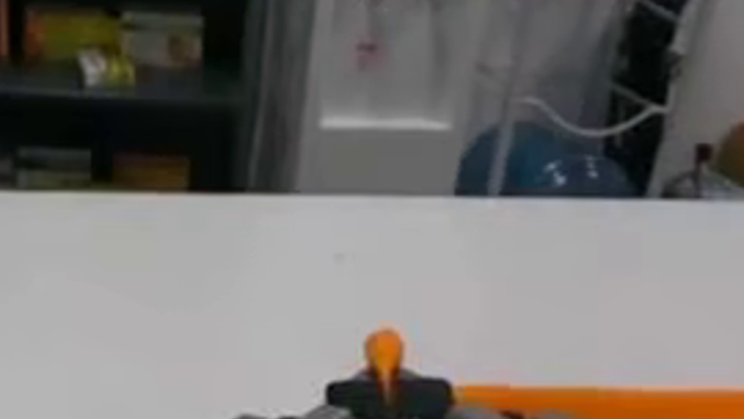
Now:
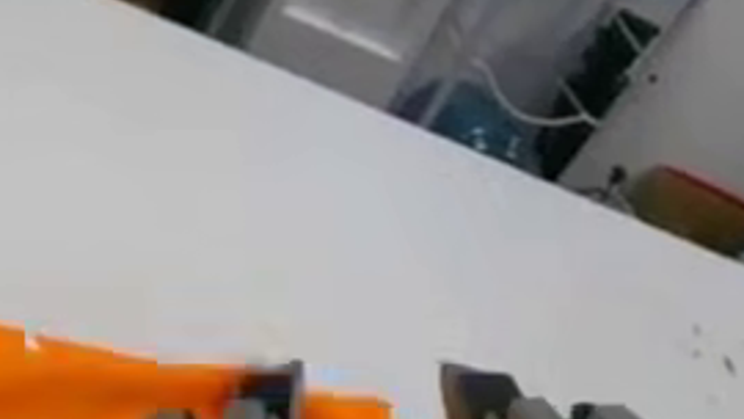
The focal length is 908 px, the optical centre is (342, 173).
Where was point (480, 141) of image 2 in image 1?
[557, 176]
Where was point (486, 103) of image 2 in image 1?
[547, 135]
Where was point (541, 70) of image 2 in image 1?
[583, 81]
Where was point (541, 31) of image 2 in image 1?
[569, 43]
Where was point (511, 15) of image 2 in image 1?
[534, 39]
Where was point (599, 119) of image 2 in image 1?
[665, 105]
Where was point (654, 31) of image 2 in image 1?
out of view
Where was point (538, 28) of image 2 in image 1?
[566, 41]
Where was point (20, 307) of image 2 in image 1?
out of view
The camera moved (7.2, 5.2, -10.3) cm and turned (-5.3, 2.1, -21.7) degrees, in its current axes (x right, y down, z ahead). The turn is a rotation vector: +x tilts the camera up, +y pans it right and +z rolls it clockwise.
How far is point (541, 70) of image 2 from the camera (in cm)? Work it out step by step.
Same point in image 1: (583, 81)
Lens distortion: small
Corrected for the turn = (583, 81) rotated by (5.3, -2.1, 21.7) degrees = (583, 88)
Disparity in x = 583 − 541 = 42 px
Pixels from centre = 583 − 342 = 241 px
Depth = (focal length × move right − pixels from centre × move ahead) ÷ disparity = (908 × 7.2 − 241 × (-10.3)) ÷ 42 = (6537.6 − (-2482.3)) ÷ 42 = 9019.9 ÷ 42 = 214.8 cm
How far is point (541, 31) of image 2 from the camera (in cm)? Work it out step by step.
Same point in image 1: (569, 43)
Lens distortion: small
Corrected for the turn = (569, 43) rotated by (5.3, -2.1, 21.7) degrees = (585, 48)
Disparity in x = 585 − 541 = 44 px
Pixels from centre = 585 − 342 = 243 px
Depth = (focal length × move right − pixels from centre × move ahead) ÷ disparity = (908 × 7.2 − 243 × (-10.3)) ÷ 44 = (6537.6 − (-2502.9)) ÷ 44 = 9040.5 ÷ 44 = 205.5 cm
